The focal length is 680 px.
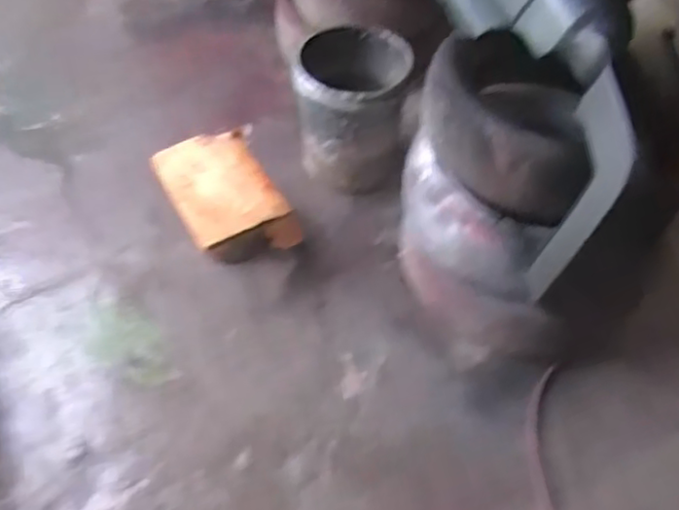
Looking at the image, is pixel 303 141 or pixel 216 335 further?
pixel 303 141

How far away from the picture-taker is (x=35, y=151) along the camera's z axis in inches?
80.40

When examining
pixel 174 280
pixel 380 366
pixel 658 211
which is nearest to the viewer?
pixel 658 211

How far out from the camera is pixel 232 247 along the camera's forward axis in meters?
1.752

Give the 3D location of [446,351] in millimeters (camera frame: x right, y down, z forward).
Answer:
(249, 226, 1582)

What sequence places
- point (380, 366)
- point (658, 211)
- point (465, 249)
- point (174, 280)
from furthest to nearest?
point (174, 280) > point (380, 366) > point (465, 249) > point (658, 211)

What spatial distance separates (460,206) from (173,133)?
101.0 cm

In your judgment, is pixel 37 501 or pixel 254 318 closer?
pixel 37 501

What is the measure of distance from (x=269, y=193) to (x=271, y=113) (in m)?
0.419

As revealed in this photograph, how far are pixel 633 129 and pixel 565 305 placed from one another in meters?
0.414

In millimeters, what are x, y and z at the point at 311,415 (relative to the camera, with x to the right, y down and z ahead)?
(-61, 353, 1493)

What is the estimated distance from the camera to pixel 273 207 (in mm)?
1575

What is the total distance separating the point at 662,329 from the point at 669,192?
41.1 centimetres

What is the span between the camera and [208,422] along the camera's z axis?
4.884 feet

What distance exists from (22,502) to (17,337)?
386 mm

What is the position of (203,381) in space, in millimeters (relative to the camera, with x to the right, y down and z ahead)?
(-309, 287, 1543)

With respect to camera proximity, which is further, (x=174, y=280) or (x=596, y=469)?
(x=174, y=280)

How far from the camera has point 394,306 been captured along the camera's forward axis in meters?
1.598

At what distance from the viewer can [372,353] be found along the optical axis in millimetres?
1598

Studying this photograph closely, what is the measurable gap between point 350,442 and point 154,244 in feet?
2.480

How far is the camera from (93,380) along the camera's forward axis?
155.7cm

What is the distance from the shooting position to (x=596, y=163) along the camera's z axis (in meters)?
1.276

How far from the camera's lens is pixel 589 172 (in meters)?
1.271
